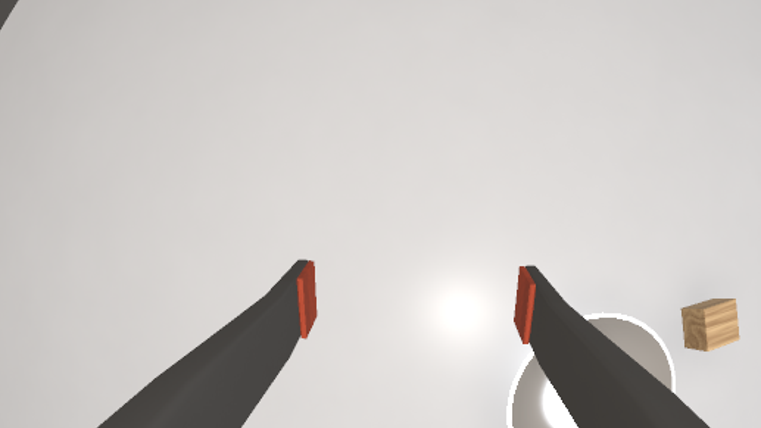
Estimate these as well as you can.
### Hey, is the block within 40 centimetres of your fingertips right now?
yes

### What's the approach-axis offset to the point at (x=225, y=86) from the fingertips? Measure in centimetres. Number only.
20.2

### How far in front of the tool tip does the point at (x=202, y=300) sit along the gripper's axis, ignoring sideways offset? Measure in centimetres. Number only.
13.7

### Should the end effector go left or right so it's aligned with the point at (x=202, y=300)?
left

### Camera view: the point at (x=225, y=86) left or right of the gripper?
left

